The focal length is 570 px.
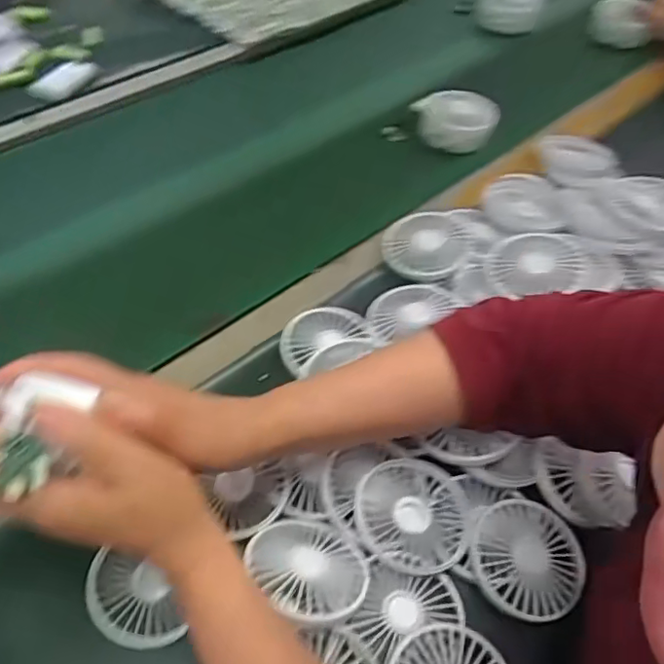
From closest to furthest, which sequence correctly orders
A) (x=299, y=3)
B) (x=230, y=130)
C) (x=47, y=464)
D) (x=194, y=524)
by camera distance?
(x=47, y=464)
(x=194, y=524)
(x=230, y=130)
(x=299, y=3)

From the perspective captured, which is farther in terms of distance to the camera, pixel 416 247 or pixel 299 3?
pixel 299 3

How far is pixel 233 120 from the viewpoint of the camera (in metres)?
0.86

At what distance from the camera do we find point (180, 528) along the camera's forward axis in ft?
0.93

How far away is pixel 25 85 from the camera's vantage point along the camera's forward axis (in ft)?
2.46

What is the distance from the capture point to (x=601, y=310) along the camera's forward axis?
0.36 metres

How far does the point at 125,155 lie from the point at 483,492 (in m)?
0.62

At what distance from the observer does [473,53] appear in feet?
3.16

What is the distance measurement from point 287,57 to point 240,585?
797 mm

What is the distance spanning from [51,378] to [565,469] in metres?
0.38

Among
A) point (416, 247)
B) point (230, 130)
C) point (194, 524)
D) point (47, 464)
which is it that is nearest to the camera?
point (47, 464)

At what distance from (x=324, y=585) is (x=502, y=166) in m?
0.55

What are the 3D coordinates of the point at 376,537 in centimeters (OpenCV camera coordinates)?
(3.3, 15.4, 41.5)

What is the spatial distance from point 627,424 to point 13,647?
1.356 ft

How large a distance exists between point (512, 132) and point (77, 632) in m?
0.97

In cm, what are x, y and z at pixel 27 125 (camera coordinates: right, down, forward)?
(-39.3, -26.5, 72.3)

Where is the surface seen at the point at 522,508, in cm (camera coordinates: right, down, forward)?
(15.0, 14.2, 45.6)

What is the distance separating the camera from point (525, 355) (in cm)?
37.4

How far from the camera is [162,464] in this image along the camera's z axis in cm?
28.2

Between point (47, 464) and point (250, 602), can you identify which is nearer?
point (47, 464)

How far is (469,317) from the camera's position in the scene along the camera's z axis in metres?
0.40

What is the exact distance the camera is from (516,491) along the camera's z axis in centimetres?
46.0
